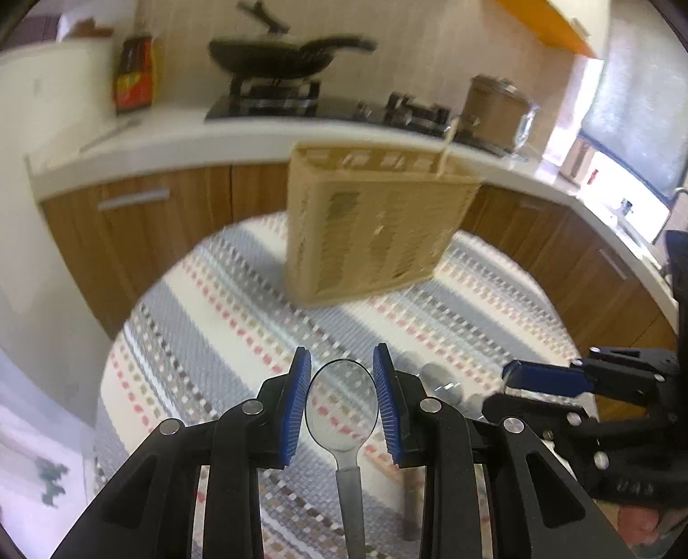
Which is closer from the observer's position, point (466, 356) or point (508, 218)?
point (466, 356)

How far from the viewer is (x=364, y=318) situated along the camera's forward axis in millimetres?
281

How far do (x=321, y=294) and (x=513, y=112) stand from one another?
923 millimetres

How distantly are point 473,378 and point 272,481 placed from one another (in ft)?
0.690

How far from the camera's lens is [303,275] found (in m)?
0.250

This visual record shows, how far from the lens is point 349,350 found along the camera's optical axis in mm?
251

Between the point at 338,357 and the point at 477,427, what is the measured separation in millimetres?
182

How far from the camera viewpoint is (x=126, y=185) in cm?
32.3

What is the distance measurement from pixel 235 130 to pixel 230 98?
1.063ft

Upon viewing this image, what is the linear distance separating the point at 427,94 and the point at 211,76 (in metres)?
0.811

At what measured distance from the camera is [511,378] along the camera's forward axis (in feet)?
0.451

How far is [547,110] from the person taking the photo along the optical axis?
3.001 ft

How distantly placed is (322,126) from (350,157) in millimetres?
223

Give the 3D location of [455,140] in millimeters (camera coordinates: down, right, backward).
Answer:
(-347, 277, -589)

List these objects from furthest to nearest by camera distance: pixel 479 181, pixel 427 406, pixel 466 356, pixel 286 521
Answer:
pixel 466 356 → pixel 479 181 → pixel 286 521 → pixel 427 406

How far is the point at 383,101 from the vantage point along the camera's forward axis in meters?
0.892

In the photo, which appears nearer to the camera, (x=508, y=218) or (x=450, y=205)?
(x=450, y=205)

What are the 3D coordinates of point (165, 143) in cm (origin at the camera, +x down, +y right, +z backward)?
(-19.9, -25.6, -30.4)

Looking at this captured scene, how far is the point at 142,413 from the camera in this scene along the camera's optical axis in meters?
0.165

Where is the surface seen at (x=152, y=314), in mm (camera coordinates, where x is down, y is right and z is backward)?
(34, -194, -230)

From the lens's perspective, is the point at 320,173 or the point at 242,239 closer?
the point at 320,173

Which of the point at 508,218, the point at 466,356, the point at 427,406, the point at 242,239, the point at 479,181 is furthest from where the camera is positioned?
the point at 508,218

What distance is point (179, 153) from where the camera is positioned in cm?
32.4
